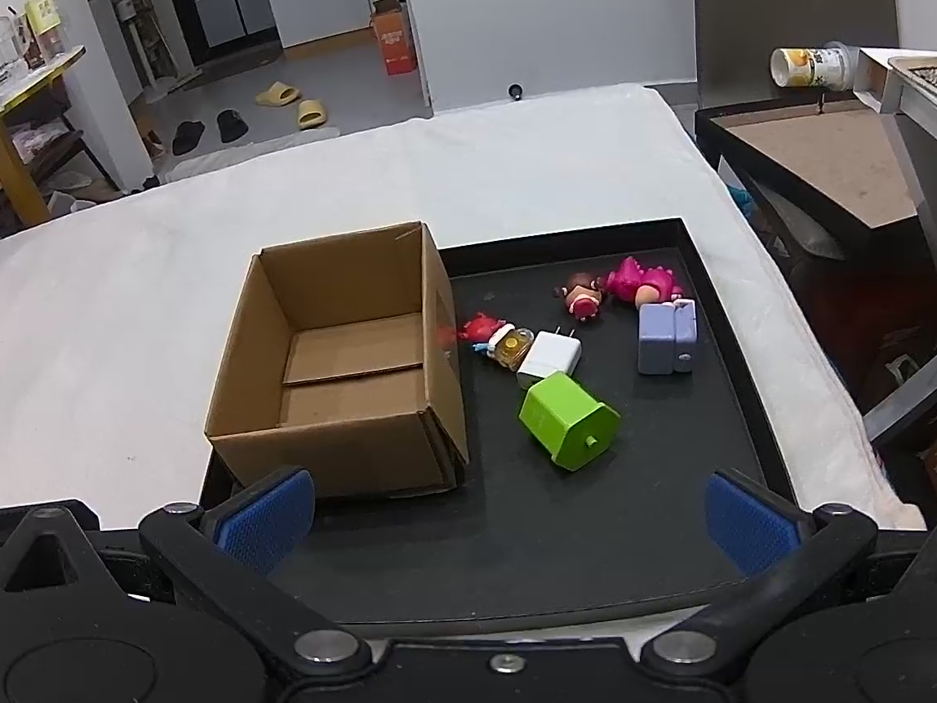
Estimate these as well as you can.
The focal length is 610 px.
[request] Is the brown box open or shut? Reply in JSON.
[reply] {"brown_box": "open"}
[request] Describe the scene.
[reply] A black gripper with blue pads is held over a dark tray on a white-covered surface. The tray holds an open box and several small, colourful items, including toy figures and a white plug. Slippers lie on the floor in the background.
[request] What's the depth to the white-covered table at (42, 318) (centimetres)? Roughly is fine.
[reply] 68 centimetres from the camera.
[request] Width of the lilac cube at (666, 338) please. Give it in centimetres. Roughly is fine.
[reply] 5 centimetres
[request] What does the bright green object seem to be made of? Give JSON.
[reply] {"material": "plastic"}
